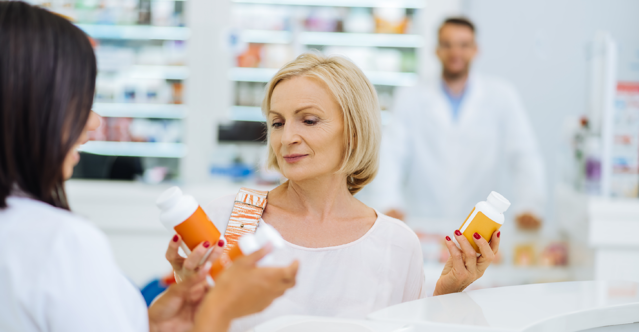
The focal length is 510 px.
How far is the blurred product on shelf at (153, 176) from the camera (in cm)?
443.0
